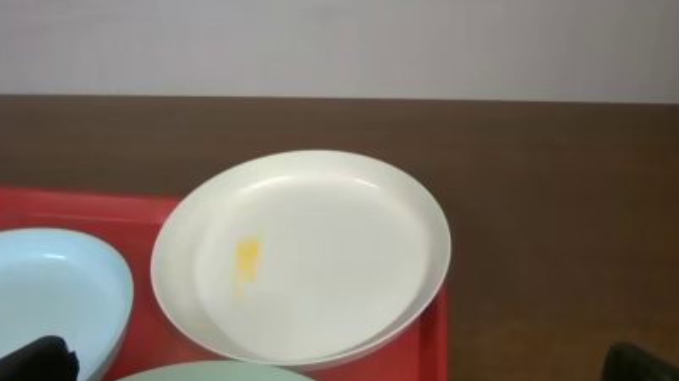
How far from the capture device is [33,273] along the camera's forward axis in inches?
14.42

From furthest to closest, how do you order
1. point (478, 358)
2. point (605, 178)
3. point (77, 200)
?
1. point (605, 178)
2. point (77, 200)
3. point (478, 358)

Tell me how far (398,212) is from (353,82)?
271mm

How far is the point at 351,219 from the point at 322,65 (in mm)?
275

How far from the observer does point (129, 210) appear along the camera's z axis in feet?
1.395

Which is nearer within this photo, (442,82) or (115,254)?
(115,254)

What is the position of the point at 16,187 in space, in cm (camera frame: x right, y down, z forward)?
(-26.6, -0.3, 44.7)

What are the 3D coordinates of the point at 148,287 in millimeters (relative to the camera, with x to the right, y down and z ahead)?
(-125, 63, 360)

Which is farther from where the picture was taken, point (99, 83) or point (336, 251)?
point (99, 83)

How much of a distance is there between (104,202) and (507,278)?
30.6 cm

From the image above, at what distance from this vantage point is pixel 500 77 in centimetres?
59.8

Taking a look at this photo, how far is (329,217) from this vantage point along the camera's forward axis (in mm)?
392

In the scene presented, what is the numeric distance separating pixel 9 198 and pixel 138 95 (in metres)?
0.246

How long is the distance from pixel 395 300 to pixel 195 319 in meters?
0.118

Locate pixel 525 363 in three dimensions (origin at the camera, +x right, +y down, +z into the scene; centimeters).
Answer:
(10.3, 9.5, 30.7)

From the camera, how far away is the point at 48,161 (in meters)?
0.513

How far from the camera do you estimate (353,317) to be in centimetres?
32.6

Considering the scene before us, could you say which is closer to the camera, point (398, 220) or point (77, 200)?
point (398, 220)

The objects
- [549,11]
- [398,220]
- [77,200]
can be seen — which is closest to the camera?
[398,220]

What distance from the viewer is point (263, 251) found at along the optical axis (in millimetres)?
369

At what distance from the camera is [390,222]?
0.384m

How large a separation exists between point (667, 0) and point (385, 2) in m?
0.281

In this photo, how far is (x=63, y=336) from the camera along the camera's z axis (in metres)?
0.321
